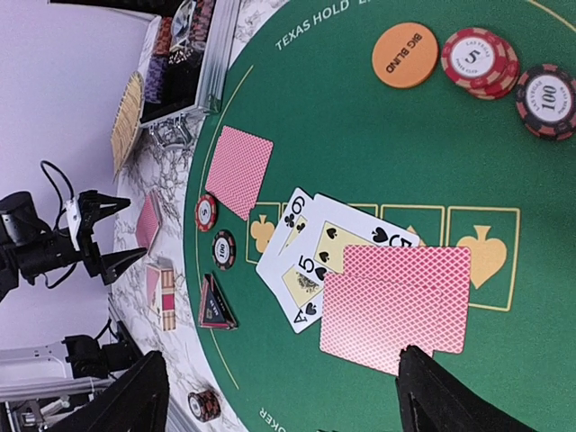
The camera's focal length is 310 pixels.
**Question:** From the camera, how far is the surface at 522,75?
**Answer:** Around 4.9 in.

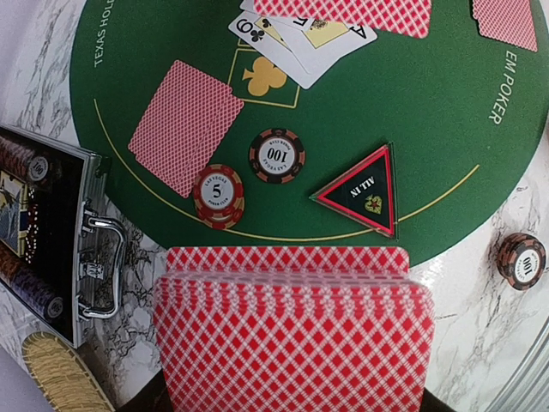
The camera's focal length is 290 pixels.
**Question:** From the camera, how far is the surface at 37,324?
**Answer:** Around 11.4 in.

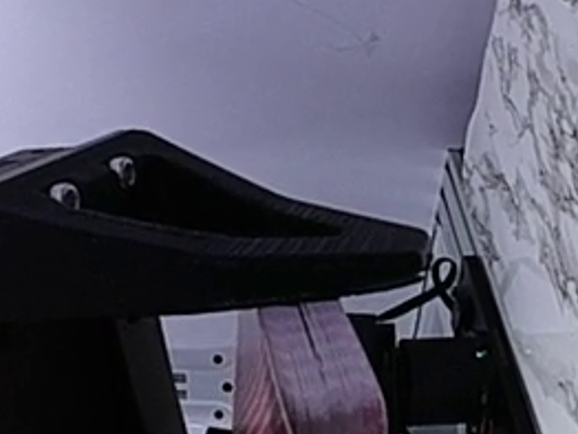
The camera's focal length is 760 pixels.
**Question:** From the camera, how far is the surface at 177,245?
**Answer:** Around 4.7 in.

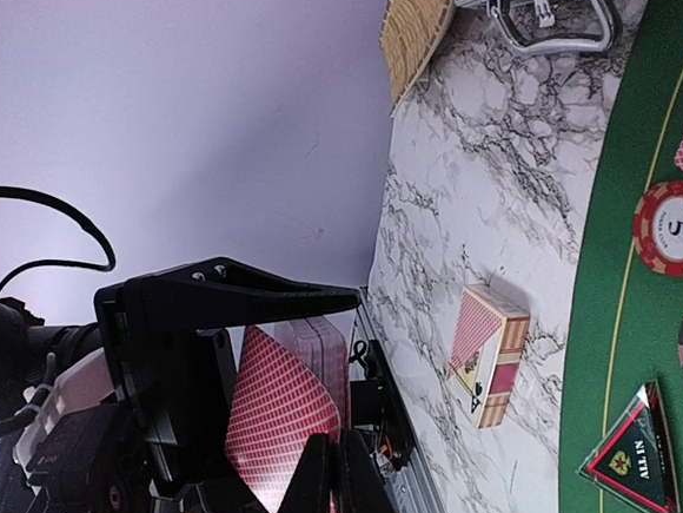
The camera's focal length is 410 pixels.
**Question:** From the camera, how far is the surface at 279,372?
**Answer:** Around 4.7 in.

